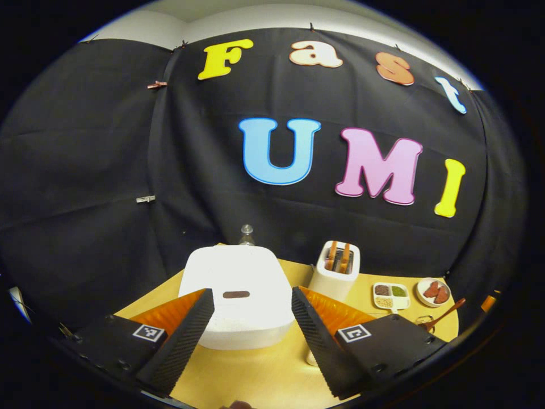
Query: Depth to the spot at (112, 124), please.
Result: 495 mm.
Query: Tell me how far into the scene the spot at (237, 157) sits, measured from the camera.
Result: 736 mm.
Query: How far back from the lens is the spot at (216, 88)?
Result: 673 mm.
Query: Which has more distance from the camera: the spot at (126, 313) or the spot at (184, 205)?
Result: The spot at (184, 205).
